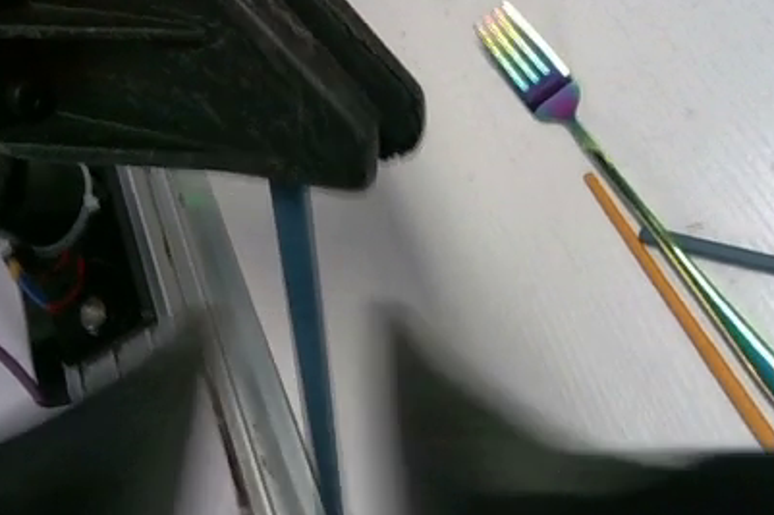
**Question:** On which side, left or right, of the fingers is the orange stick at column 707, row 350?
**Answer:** From what I can see, right.

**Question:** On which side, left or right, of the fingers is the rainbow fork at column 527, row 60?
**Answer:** From what I can see, right.

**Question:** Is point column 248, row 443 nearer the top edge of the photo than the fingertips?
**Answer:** No.

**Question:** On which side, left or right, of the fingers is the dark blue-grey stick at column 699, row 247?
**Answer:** From what I can see, right.

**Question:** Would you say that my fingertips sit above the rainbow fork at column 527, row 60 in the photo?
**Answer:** No.

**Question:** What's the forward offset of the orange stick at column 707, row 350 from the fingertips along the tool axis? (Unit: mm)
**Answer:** Roughly 68 mm.

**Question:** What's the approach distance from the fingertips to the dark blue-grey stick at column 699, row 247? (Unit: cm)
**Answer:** 10.4 cm in the pointing direction.

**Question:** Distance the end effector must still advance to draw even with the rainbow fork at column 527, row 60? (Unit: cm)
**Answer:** It's 20.4 cm.

